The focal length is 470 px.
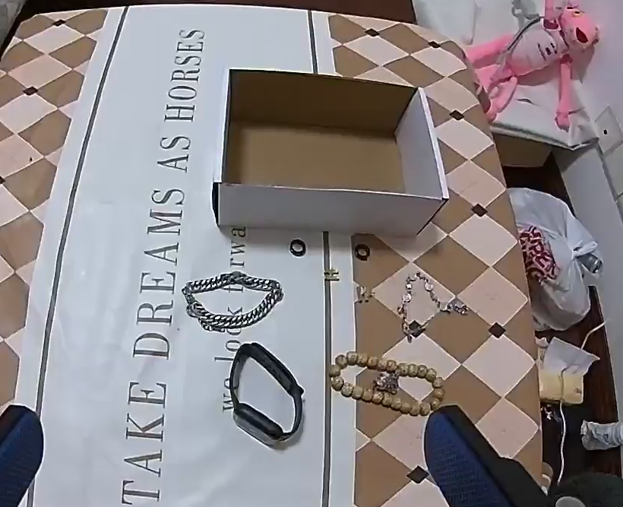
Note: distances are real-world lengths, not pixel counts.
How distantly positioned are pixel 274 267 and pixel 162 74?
247mm

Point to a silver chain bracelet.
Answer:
(234, 301)

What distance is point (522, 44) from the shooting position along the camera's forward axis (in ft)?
2.868

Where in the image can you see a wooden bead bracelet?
[387, 381]

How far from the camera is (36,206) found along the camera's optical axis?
0.366 metres

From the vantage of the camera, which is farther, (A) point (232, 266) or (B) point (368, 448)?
(A) point (232, 266)

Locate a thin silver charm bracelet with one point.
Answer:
[428,301]

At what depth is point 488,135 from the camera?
0.494m

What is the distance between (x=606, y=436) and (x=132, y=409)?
87.9cm

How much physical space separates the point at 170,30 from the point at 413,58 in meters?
0.290

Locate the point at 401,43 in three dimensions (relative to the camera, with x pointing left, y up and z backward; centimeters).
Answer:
(-11.9, 25.8, -53.3)

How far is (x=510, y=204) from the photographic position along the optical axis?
0.462 meters

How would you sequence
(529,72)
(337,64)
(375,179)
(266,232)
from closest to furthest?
(266,232) → (375,179) → (337,64) → (529,72)

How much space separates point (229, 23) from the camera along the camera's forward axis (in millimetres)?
498

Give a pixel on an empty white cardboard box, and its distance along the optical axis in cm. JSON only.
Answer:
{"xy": [330, 204], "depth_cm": 36.1}

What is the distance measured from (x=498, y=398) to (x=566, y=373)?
52.6 cm

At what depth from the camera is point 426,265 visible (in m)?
0.413

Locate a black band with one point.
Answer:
(267, 393)

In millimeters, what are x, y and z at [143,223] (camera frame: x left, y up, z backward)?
(142, 27, -379)

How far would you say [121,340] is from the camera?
337mm

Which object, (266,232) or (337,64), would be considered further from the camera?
(337,64)

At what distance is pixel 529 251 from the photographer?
0.786m
